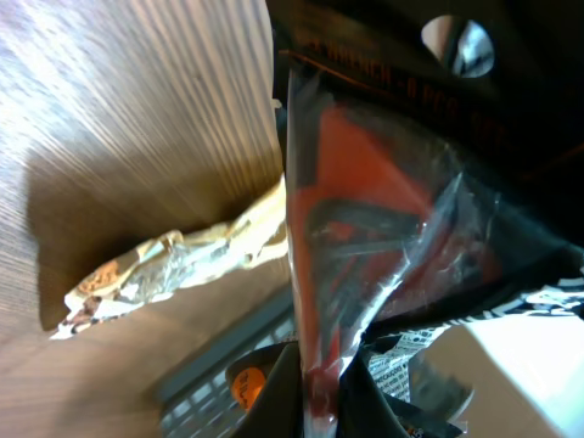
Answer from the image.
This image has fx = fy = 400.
1. quick q: pixel <145, 28> under 10 inches from the cam? Yes or no?
yes
2. What's farther from the viewpoint: pixel <130, 34> or pixel <40, 382>?
pixel <40, 382>
3. Pixel <308, 368> is it farther from camera than pixel <259, 291>? Yes or no?
no
4. Tell me how far into the scene pixel <68, 180> sits, measured from the camera. [inches]
about 9 inches
